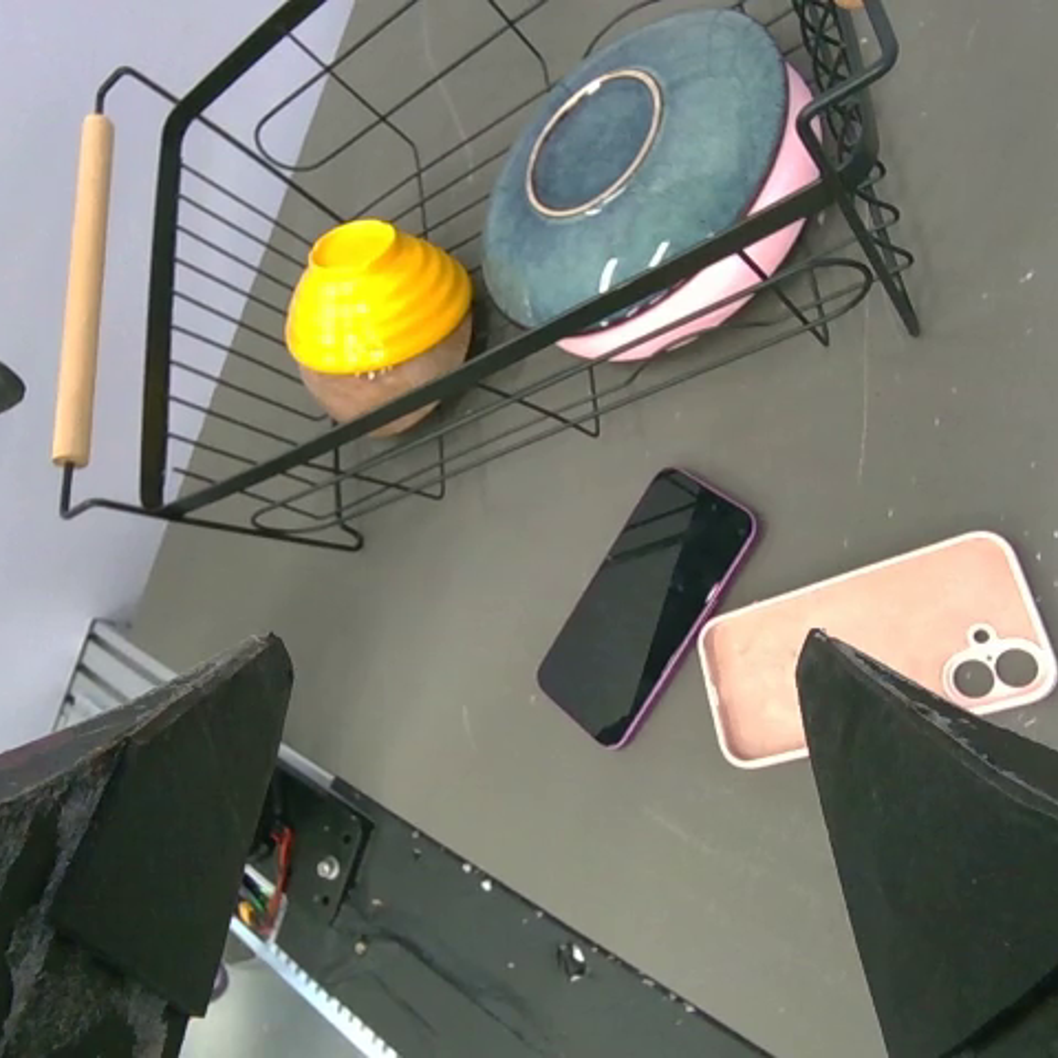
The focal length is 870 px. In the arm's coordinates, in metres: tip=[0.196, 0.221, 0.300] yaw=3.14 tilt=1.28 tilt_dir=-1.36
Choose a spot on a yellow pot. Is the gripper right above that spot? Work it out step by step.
Yellow pot: pixel (380, 316)
Spot straight below the gripper: (921, 764)
Error right in the image ≈ -0.254 m
Error up in the image ≈ 0.267 m
Image right, in the arm's axes = (cos(yaw), sin(yaw)) = (cos(3.14), sin(3.14)) = (-1.000, 0.002)
Image up, in the arm's axes = (-sin(yaw), cos(yaw)) = (-0.002, -1.000)
Move = error right × image right + error up × image up = -0.254 × (-1.000, 0.002) + 0.267 × (-0.002, -1.000) = (0.253, -0.268) m
Goal = tip + move = (0.196, 0.221) + (0.253, -0.268) = (0.449, -0.047) m
Length of the move = √(0.253² + (-0.268)²) = 0.369 m
Lined up (within 0.02 m)? 0.369 ≥ 0.02, so no
